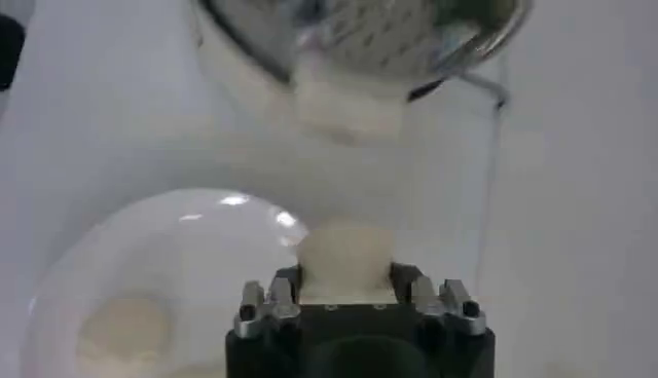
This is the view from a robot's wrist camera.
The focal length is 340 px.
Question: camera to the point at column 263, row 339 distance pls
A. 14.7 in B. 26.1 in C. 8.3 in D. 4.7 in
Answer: D

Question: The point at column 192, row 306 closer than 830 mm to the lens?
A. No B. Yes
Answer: B

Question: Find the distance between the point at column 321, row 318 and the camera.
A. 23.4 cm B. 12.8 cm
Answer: B

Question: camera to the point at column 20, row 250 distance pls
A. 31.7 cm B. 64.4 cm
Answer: A

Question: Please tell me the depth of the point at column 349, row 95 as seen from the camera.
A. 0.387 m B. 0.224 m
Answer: B

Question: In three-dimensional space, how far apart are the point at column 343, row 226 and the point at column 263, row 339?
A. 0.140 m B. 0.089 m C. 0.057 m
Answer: B

